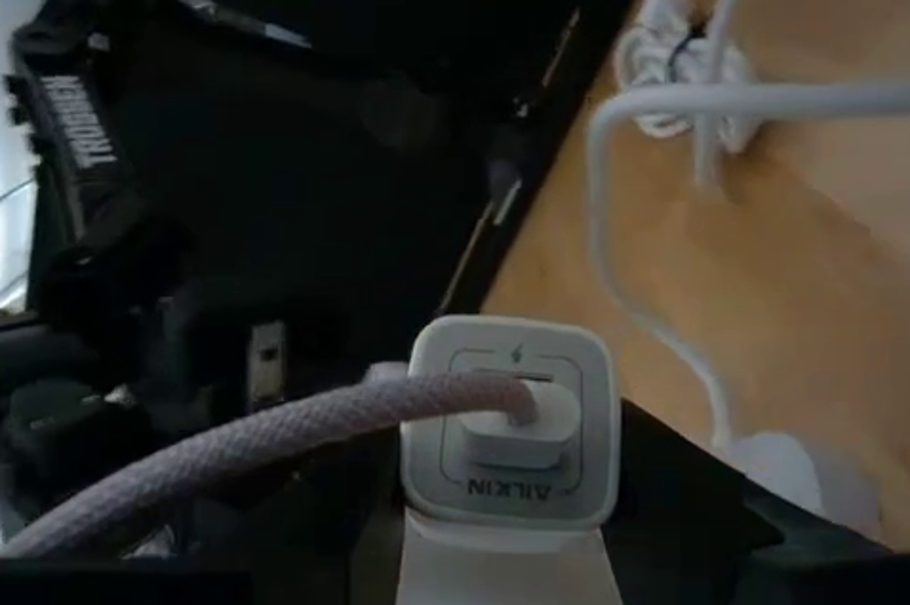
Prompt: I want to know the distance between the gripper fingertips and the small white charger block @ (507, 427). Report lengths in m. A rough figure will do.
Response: around 0.03 m

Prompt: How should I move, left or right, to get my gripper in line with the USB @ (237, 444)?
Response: left

